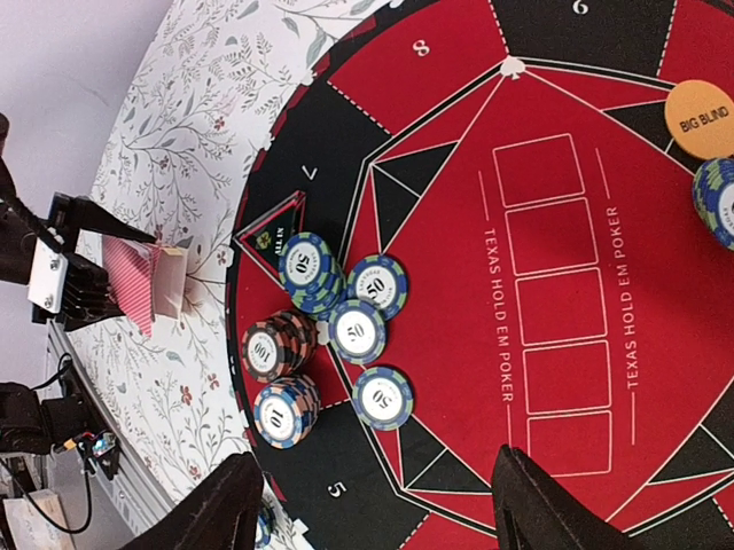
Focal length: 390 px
> Tell me how much more distant point [161, 464] is than point [377, 363]. Measure in centimetres.
10.9 centimeters
> Point [197, 24] vs point [466, 276]: is the first one nearer the camera?
No
> Now find how far point [161, 464] is from point [536, 486]. Measure in centimetres.
40.3 centimeters
> Point [536, 486] is how far from the camera in centimetres?
6.9 centimeters
> Distance, point [554, 322] to point [623, 289] in centimetres?
4.0 centimeters
